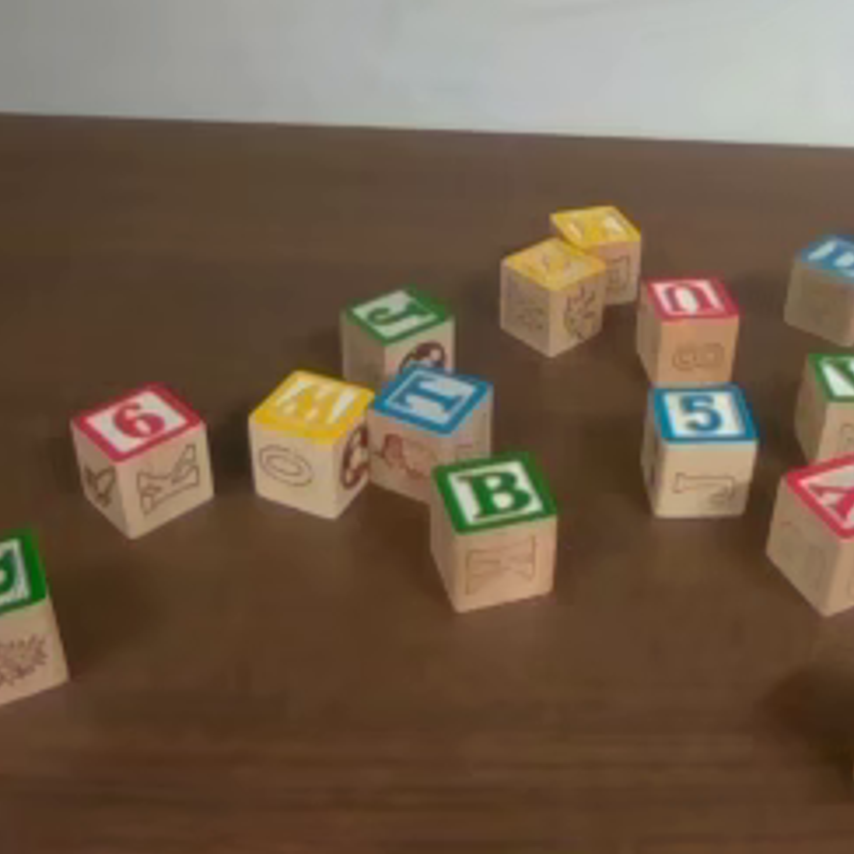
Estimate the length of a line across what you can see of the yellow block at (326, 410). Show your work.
Physical size: about 2.8 cm
Edges: (273, 396), (357, 419)
Size in the image = sqrt((357 - 273)^2 + (419 - 396)^2) = 87 px
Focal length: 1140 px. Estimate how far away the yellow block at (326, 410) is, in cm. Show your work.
Depth = focal length * physical size / size in the image = 1140 * 2.8 / 87 = 36.7 cm
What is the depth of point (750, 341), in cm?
45.5
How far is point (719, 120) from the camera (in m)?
0.626
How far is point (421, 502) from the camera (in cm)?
36.6
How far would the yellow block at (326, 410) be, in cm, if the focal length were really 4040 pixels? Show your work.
Depth = focal length * physical size / size in the image = 4040 * 2.8 / 87 = 130.0 cm
